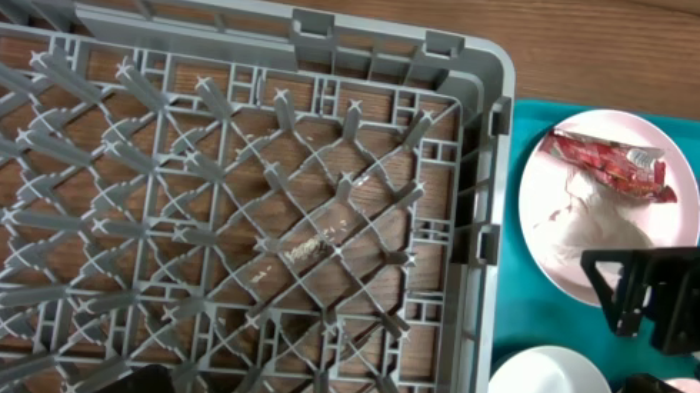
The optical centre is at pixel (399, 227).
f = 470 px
Q: Where does the red wrapper lie, in cm, relative to the point between the gripper's closed fingertips? Use camera axes x right, y up, z backward.
A: (21.1, 9.0, -33.7)
